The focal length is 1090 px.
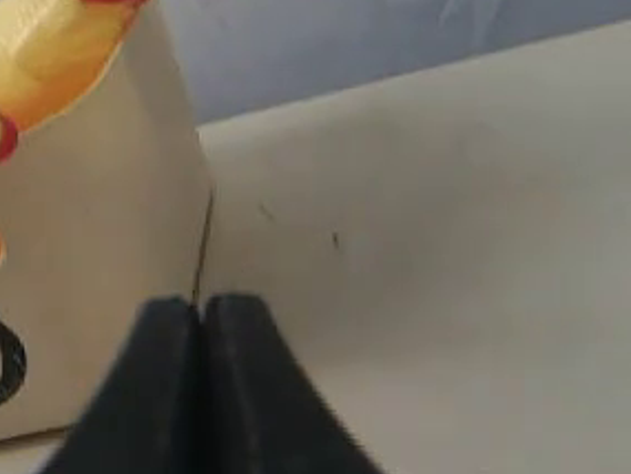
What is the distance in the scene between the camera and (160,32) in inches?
21.82

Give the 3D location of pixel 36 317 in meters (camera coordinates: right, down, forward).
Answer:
(-0.114, 0.033, 0.447)

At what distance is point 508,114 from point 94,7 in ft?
0.84

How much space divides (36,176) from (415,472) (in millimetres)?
177

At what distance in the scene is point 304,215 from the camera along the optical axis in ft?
1.93

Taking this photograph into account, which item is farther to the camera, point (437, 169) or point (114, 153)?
point (437, 169)

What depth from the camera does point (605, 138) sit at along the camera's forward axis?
56.9cm

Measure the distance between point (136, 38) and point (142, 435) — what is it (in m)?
0.43

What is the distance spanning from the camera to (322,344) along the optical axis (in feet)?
1.61

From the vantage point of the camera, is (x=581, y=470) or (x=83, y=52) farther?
(x=83, y=52)

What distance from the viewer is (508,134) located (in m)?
0.60

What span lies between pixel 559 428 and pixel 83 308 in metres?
0.19

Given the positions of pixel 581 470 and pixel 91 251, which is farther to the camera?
pixel 91 251

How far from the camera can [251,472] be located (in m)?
0.09

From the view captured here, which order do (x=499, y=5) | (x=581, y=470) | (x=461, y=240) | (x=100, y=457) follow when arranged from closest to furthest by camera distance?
(x=100, y=457)
(x=581, y=470)
(x=461, y=240)
(x=499, y=5)

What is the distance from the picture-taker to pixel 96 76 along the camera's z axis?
482 mm

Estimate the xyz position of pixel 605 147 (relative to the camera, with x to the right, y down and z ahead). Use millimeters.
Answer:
(143, -46, 561)

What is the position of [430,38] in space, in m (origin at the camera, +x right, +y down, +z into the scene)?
(0.085, -0.145, 0.802)

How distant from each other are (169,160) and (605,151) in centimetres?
21.6

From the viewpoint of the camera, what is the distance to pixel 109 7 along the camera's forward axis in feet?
1.54

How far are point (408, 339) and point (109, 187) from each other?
142mm

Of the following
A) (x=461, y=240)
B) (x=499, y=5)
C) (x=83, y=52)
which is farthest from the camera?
(x=499, y=5)

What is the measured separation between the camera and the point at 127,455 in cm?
8.6
